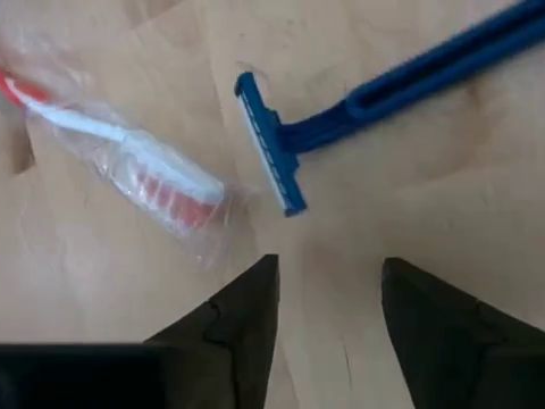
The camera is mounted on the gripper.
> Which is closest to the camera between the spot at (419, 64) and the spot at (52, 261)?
The spot at (419, 64)
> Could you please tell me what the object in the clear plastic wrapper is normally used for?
It is normally used for brushing teeth.
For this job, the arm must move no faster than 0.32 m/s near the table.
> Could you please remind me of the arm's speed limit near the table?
0.32 m/s
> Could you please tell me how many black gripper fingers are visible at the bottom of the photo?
Two gripper fingers
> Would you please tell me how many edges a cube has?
A cube has twelve edges.
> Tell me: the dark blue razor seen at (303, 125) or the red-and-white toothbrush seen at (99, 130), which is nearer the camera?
The dark blue razor
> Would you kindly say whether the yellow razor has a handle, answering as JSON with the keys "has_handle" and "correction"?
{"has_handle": true, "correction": "The razor is blue, not yellow."}
